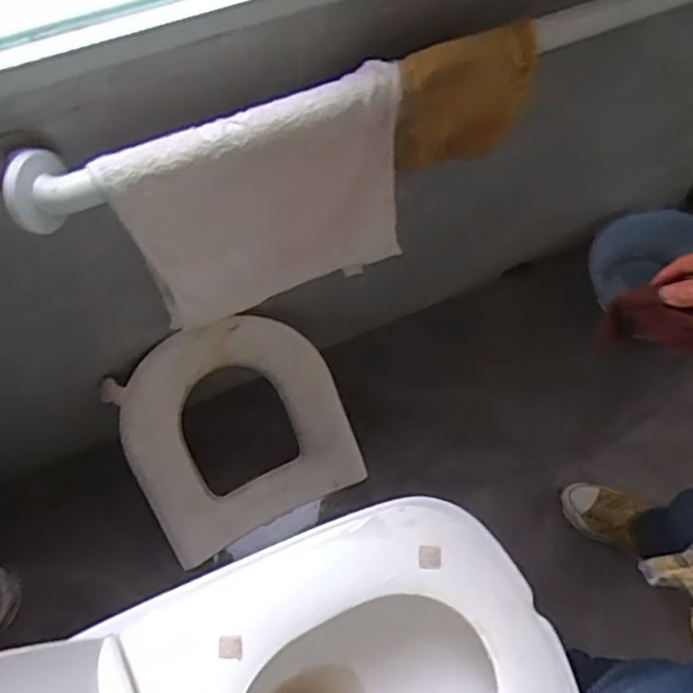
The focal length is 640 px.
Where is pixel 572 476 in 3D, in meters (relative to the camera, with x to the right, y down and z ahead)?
(0.490, 0.282, 1.376)

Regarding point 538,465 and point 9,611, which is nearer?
point 9,611

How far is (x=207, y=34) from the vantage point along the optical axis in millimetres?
593

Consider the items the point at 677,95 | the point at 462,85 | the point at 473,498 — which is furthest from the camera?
the point at 473,498

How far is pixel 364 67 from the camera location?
65.4cm

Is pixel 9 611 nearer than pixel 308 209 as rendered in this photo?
No

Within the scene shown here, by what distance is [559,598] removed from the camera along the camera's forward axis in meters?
1.23

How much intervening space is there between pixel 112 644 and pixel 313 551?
249 millimetres

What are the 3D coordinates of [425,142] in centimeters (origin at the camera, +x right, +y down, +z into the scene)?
(9.2, -23.6, 73.8)

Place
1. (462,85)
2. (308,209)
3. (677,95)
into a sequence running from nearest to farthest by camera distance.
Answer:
1. (462,85)
2. (308,209)
3. (677,95)

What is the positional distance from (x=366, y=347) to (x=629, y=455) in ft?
2.02

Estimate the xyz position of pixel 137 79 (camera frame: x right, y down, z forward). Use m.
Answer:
(-0.203, -0.259, 0.616)

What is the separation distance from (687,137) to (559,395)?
1.982 ft

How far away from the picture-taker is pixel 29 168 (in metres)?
0.58

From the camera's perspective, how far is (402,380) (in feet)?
4.59

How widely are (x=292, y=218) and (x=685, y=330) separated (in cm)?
46.0

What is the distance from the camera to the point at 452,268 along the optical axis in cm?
136.4

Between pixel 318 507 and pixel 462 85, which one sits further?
pixel 318 507

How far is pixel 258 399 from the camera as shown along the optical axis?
1.33m

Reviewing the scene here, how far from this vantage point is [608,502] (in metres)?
1.20

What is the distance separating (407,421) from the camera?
1.37m

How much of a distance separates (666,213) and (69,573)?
1.53 metres

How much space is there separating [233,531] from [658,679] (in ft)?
2.55
